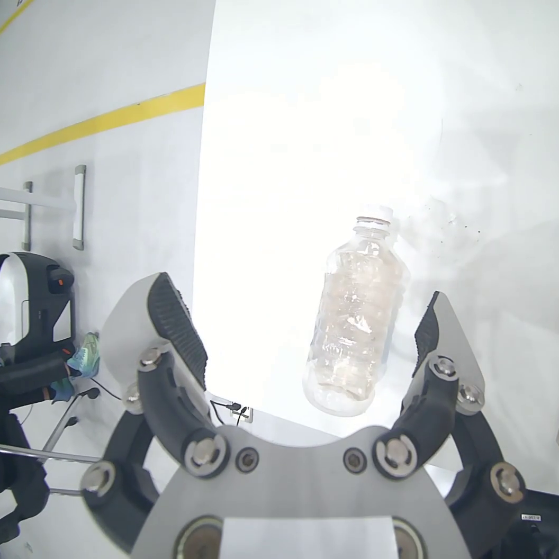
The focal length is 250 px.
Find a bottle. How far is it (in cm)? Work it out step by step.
Location: (344, 367)
Endpoints: (335, 414), (377, 206)
Apparent size = sqrt((377 - 335)^2 + (414 - 206)^2) = 212 px
True size ≈ 18.2 cm
Depth = focal length * true size / apparent size = 250 * 18.2 / 212 = 21.5 cm
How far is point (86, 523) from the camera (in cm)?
154.5
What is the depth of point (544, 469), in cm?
20.6
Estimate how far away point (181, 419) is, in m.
0.067
